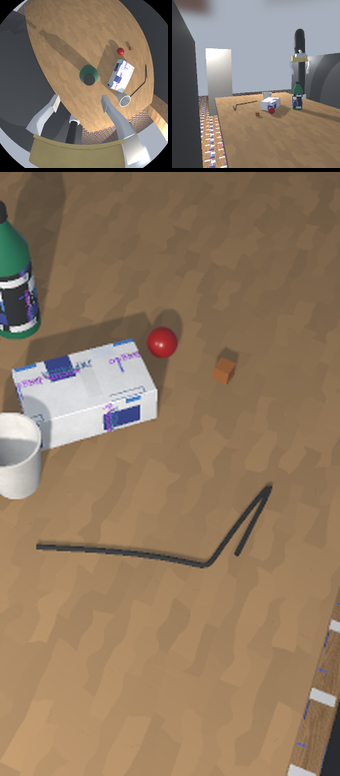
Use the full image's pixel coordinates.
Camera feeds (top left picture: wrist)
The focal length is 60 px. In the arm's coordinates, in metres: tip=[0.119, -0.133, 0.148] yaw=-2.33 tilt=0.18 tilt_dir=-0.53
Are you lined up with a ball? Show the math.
Ball: at (120, 51)
Going straight down, the gripper lands at: (83, 82)
Offset right in the image ≈ 0.182 m
Offset up in the image ≈ 0.135 m
Image right, in the arm's axes = (cos(yaw), sin(yaw)) = (cos(-2.33), sin(-2.33)) = (-0.688, -0.725)
Image up, in the arm's axes = (-sin(yaw), cos(yaw)) = (0.725, -0.688)
Move = offset right × image right + offset up × image up = 0.182 × (-0.688, -0.725) + 0.135 × (0.725, -0.688) = (-0.027, -0.225) m
Target = tip + move = (0.119, -0.133) + (-0.027, -0.225) = (0.092, -0.358) m
Length of the move = √((-0.027)² + (-0.225)²) = 0.227 m
Lined up (within 0.02 m)? 0.227 ≥ 0.02, so no
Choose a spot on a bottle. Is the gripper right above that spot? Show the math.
Bottle: at (89, 77)
Going straight down, the gripper lands at: (83, 82)
Offset right in the image ≈ 0.018 m
Offset up in the image ≈ 0.030 m
Image right, in the arm's axes = (cos(yaw), sin(yaw)) = (cos(-2.33), sin(-2.33)) = (-0.688, -0.725)
Image up, in the arm's axes = (-sin(yaw), cos(yaw)) = (0.725, -0.688)
Move = offset right × image right + offset up × image up = 0.018 × (-0.688, -0.725) + 0.030 × (0.725, -0.688) = (0.009, -0.034) m
Target = tip + move = (0.119, -0.133) + (0.009, -0.034) = (0.128, -0.167) m
Length of the move = √(0.009² + (-0.034)²) = 0.035 m
Lined up (within 0.02 m)? 0.035 ≥ 0.02, so no
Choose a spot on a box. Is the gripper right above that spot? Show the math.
Box: at (120, 76)
Going straight down, the gripper lands at: (83, 82)
Offset right in the image ≈ 0.183 m
Offset up in the image ≈ 0.010 m
Image right, in the arm's axes = (cos(yaw), sin(yaw)) = (cos(-2.33), sin(-2.33)) = (-0.688, -0.725)
Image up, in the arm's axes = (-sin(yaw), cos(yaw)) = (0.725, -0.688)
Move = offset right × image right + offset up × image up = 0.183 × (-0.688, -0.725) + 0.010 × (0.725, -0.688) = (-0.119, -0.140) m
Target = tip + move = (0.119, -0.133) + (-0.119, -0.140) = (0.000, -0.273) m
Length of the move = √((-0.119)² + (-0.140)²) = 0.184 m
Lined up (within 0.02 m)? 0.184 ≥ 0.02, so no
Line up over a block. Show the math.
Block: at (131, 48)
Going straight down, the gripper lands at: (83, 82)
Offset right in the image ≈ 0.267 m
Offset up in the image ≈ 0.172 m
Image right, in the arm's axes = (cos(yaw), sin(yaw)) = (cos(-2.33), sin(-2.33)) = (-0.688, -0.725)
Image up, in the arm's axes = (-sin(yaw), cos(yaw)) = (0.725, -0.688)
Move = offset right × image right + offset up × image up = 0.267 × (-0.688, -0.725) + 0.172 × (0.725, -0.688) = (-0.059, -0.312) m
Target = tip + move = (0.119, -0.133) + (-0.059, -0.312) = (0.060, -0.445) m
Length of the move = √((-0.059)² + (-0.312)²) = 0.318 m
Lined up before the move (within 0.02 m)? 0.318 ≥ 0.02, so no
